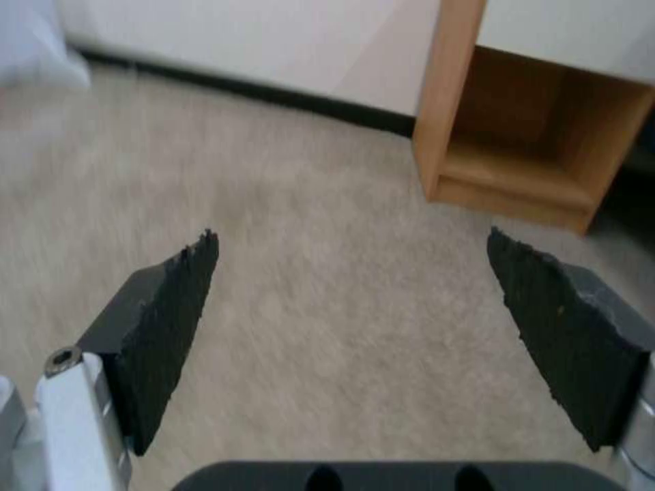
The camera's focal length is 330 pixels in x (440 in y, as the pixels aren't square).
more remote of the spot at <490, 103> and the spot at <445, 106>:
The spot at <490, 103>
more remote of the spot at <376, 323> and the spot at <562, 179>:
The spot at <562, 179>
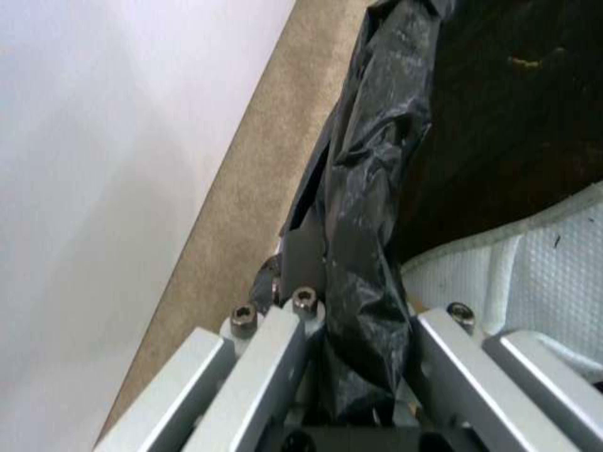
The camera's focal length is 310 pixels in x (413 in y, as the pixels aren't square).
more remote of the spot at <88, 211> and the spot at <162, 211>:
The spot at <162, 211>
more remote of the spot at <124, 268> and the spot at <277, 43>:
The spot at <277, 43>
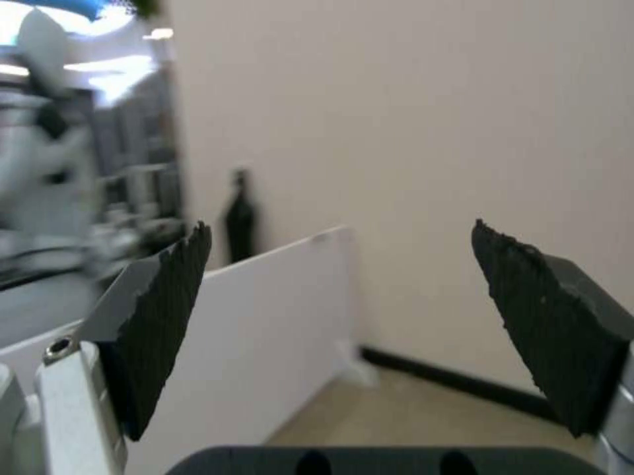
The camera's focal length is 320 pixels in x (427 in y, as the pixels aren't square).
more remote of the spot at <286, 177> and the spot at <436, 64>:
The spot at <286, 177>
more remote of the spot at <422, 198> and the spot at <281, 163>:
The spot at <281, 163>
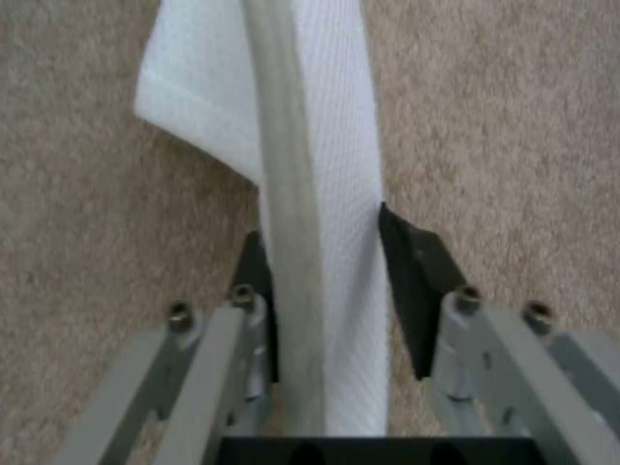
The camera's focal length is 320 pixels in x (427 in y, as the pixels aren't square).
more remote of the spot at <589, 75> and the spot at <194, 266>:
The spot at <589, 75>
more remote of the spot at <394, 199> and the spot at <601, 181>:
The spot at <601, 181>
